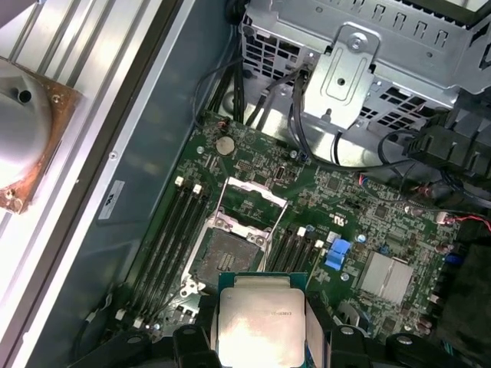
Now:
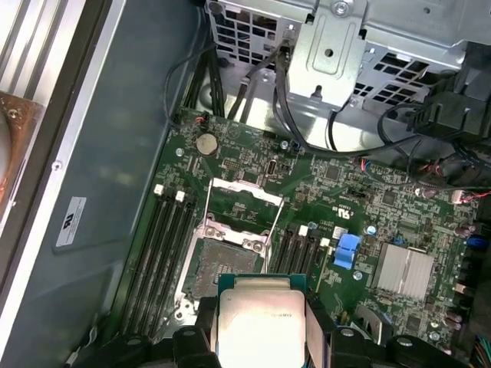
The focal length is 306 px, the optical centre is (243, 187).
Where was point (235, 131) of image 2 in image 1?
[252, 137]
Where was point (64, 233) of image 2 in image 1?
[105, 209]
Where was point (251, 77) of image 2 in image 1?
[270, 89]
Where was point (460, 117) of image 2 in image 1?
[447, 149]
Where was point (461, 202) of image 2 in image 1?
[444, 222]
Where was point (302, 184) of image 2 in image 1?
[305, 190]
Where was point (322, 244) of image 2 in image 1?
[317, 245]
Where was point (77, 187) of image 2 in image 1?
[122, 173]
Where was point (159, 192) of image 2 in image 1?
[179, 183]
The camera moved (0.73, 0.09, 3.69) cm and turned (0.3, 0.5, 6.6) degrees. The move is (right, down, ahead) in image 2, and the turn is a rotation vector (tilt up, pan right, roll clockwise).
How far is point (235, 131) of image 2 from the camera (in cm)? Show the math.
Same point in image 1: (252, 137)
Lens distortion: small
Without the rotation = (252, 137) rotated by (-0.3, -0.5, -6.6) degrees = (244, 138)
Shift in x = 244 - 235 = 9 px, too small to triangulate
Depth ~ 29.5 cm
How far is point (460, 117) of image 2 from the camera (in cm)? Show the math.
Same point in image 1: (447, 149)
Lens distortion: small
Without the rotation = (447, 149) rotated by (-0.3, -0.5, -6.6) degrees = (437, 128)
Shift in x = 437 - 460 = -23 px
Pixels from centre = 437 - 243 = 194 px
Depth = (focal length * move right - pixels from centre * move ahead) / shift = (306 * 0.73 - 194 * 3.69) / (-23) = (223.38 - 715.86) / (-23) = -492.48 / (-23) = 21.4 cm
